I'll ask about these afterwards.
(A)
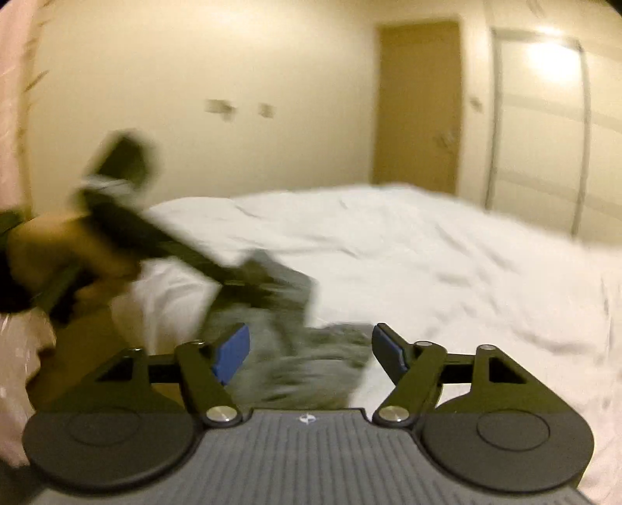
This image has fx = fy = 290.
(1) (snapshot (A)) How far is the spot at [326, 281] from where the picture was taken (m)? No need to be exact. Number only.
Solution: 0.4
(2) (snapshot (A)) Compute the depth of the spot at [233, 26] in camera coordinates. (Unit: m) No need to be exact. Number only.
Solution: 1.5
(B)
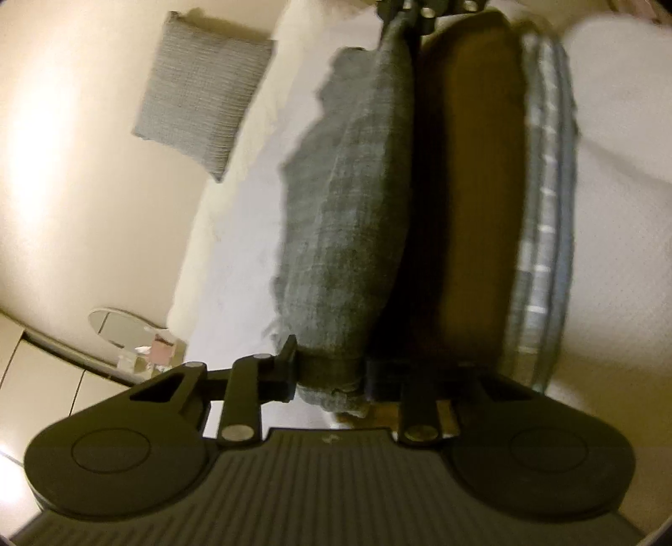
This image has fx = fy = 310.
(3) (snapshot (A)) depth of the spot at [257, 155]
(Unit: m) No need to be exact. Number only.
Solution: 2.1
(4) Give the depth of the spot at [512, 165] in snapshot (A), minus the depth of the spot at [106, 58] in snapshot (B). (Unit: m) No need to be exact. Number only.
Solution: 1.0
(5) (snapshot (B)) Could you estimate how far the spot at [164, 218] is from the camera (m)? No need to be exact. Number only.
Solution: 1.0
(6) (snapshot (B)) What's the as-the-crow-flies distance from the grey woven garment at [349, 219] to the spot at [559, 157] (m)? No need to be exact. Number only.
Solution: 0.1
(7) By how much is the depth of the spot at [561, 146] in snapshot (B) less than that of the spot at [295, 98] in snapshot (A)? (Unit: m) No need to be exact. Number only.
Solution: 1.9
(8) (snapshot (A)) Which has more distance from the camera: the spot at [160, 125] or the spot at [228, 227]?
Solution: spot at [160, 125]
